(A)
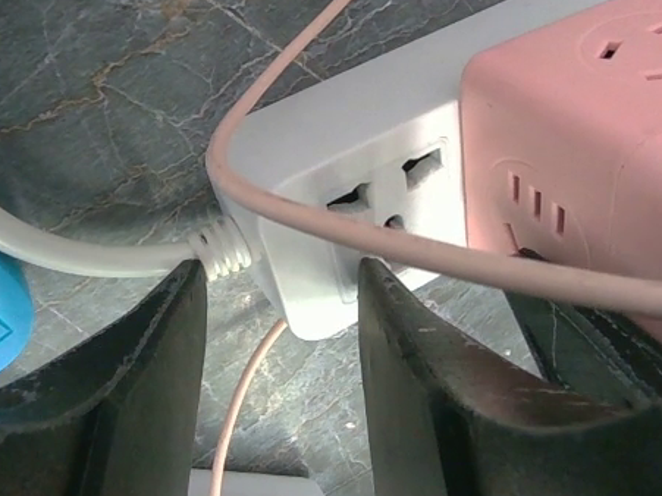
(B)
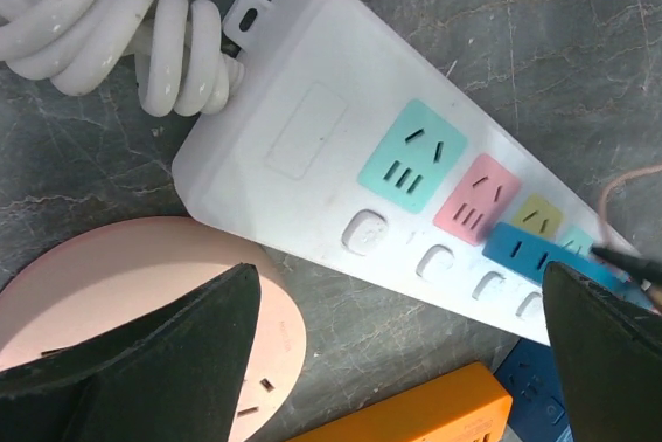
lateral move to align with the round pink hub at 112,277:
Left 3 inches.
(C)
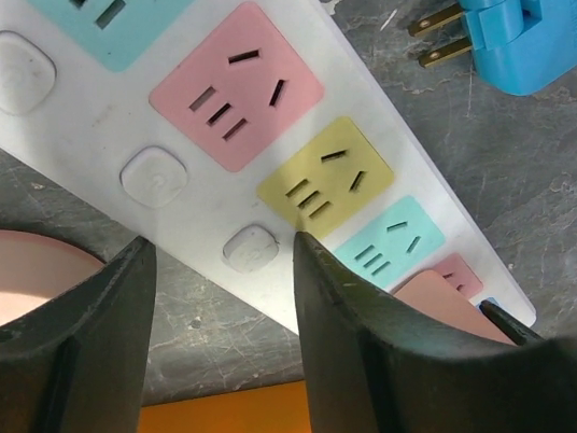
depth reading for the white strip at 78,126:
4 inches.
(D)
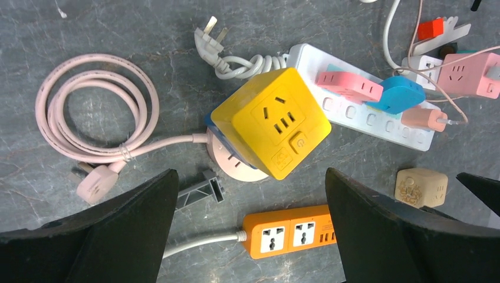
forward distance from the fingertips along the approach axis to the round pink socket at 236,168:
3 inches.
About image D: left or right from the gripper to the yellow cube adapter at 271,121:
Right.
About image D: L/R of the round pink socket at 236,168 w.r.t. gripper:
Left.
